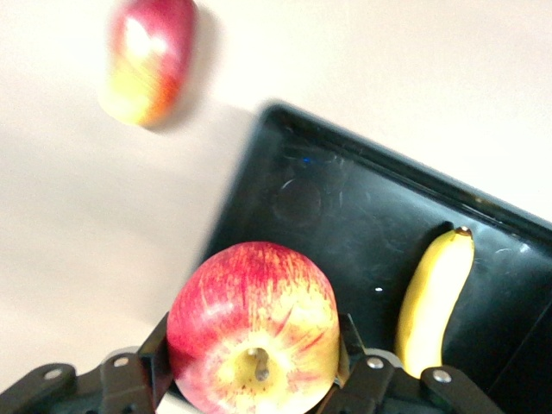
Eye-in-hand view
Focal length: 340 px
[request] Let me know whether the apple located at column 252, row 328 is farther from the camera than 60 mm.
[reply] Yes.
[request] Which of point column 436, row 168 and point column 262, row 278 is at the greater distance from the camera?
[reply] Point column 436, row 168.
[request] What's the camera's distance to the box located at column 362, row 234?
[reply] 327 mm.
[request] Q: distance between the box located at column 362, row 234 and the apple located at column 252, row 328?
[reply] 226 mm.
